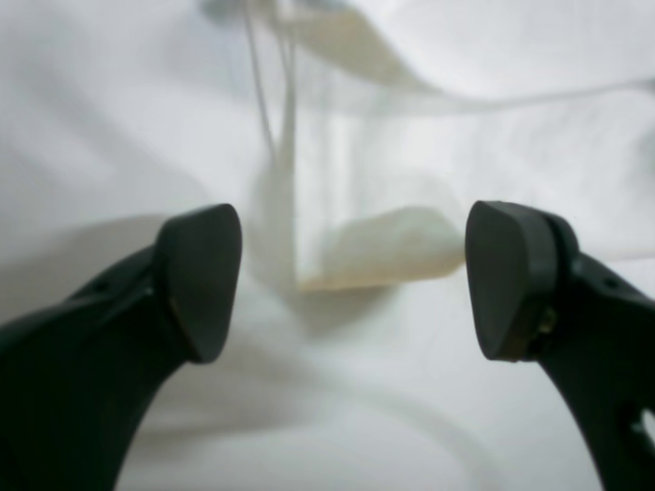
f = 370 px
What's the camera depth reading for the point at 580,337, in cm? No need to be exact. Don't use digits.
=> seven centimetres
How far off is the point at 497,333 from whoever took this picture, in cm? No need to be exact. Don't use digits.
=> eight centimetres
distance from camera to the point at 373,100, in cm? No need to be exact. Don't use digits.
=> thirteen centimetres
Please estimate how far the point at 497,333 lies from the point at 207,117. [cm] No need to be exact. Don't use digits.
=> thirteen centimetres
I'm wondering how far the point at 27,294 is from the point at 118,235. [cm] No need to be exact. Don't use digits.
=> six centimetres
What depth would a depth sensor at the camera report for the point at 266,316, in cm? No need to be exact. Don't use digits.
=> sixteen centimetres
